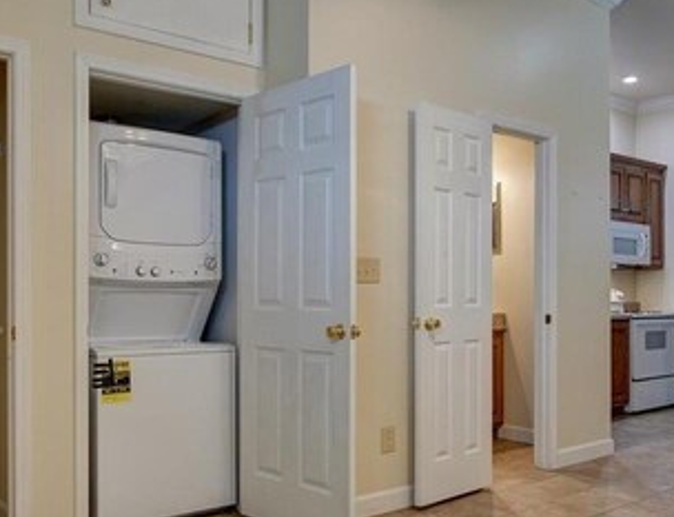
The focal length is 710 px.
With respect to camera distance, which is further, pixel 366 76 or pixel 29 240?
pixel 366 76

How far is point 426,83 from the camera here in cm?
382

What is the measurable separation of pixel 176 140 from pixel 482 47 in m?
1.81

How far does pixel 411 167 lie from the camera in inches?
143

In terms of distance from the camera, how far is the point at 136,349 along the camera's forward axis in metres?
3.34

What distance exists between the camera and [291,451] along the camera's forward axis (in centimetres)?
317

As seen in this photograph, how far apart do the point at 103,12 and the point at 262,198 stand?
1021 mm

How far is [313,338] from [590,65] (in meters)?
2.95

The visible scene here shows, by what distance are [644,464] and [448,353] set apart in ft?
5.64

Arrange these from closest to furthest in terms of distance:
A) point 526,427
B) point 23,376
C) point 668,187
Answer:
point 23,376
point 526,427
point 668,187

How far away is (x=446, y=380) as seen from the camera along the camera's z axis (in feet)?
12.0

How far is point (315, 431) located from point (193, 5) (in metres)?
2.04

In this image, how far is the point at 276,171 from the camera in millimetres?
3353

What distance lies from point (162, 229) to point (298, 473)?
4.37ft

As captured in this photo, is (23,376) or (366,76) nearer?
(23,376)

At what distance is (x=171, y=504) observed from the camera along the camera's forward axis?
129 inches

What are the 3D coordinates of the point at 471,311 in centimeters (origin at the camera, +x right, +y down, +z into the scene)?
(73, 29, 378)

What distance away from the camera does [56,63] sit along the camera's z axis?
3065mm

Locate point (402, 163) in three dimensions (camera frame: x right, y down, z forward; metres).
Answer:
(0.34, -0.47, 3.63)

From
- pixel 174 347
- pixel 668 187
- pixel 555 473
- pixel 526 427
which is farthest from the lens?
pixel 668 187

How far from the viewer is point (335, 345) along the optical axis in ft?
9.81

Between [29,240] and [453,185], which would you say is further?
[453,185]

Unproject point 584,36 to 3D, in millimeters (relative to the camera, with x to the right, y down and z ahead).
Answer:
(1652, -1459, 4738)
